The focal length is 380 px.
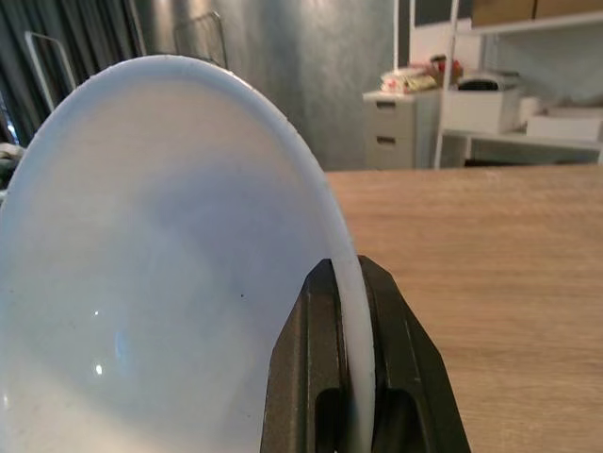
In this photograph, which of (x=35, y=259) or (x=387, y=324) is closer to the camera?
(x=387, y=324)

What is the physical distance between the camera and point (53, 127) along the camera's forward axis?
120 millimetres

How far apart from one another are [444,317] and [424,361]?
0.809 ft

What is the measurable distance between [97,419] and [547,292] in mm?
326

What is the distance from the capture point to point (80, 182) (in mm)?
134

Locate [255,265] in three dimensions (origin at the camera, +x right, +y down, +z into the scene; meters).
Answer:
(-0.015, 0.015, 0.125)

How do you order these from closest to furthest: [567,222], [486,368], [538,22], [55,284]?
[55,284] → [486,368] → [567,222] → [538,22]

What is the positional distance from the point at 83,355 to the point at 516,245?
39.3 cm

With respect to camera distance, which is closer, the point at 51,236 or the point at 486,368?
the point at 51,236

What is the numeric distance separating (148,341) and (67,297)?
3.5 cm

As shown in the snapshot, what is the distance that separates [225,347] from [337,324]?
7.0 cm

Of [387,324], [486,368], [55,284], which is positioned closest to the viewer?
[387,324]

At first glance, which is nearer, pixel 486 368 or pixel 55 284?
pixel 55 284

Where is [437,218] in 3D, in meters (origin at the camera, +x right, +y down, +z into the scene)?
(0.169, -0.002, 0.477)

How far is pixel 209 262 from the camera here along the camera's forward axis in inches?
5.33

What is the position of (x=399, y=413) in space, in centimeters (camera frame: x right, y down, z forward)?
(1.6, 3.2, 6.3)

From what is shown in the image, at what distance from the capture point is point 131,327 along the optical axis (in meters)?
0.141

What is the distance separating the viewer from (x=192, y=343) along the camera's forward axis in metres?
0.134

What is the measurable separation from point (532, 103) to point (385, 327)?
4.680ft

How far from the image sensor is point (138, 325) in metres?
0.140

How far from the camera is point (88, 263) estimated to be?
14.2 cm

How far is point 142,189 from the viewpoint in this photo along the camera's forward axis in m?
0.137

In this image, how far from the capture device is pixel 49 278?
139mm
